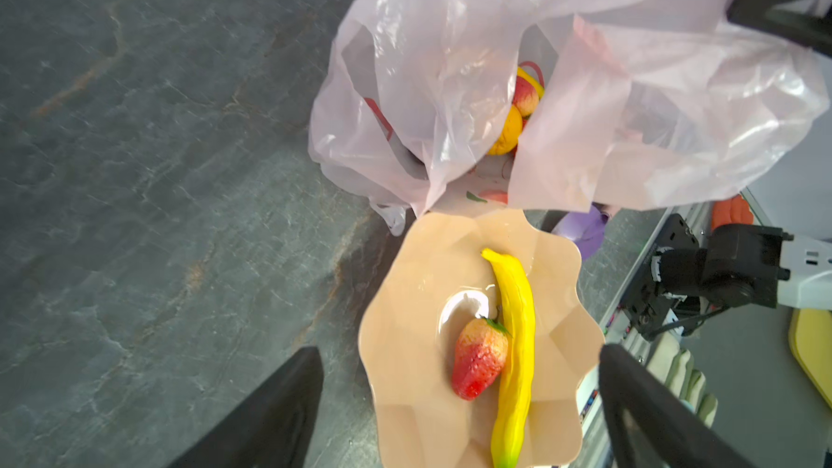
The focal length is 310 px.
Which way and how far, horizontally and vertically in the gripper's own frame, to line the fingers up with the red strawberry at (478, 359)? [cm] 3 centimeters to the right, 18 centimeters down.
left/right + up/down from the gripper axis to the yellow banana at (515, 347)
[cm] 6 centimeters to the right, 18 centimeters down.
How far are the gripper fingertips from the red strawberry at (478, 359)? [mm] 221 millimeters.
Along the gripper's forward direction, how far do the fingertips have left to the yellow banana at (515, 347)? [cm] 14 centimeters.
